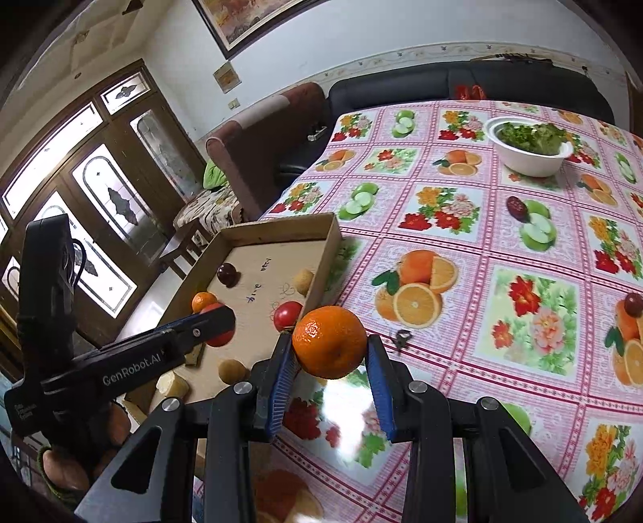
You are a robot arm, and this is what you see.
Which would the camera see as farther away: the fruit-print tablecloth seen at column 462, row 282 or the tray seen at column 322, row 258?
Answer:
the tray
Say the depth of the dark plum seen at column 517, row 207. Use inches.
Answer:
8.2 inches
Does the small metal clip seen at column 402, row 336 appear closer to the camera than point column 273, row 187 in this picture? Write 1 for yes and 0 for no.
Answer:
1
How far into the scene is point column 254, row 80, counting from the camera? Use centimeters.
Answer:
163.0 centimeters
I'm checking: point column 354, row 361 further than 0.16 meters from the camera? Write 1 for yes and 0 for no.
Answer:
0
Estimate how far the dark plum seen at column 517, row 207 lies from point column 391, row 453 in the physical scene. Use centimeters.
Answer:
27.0 centimeters
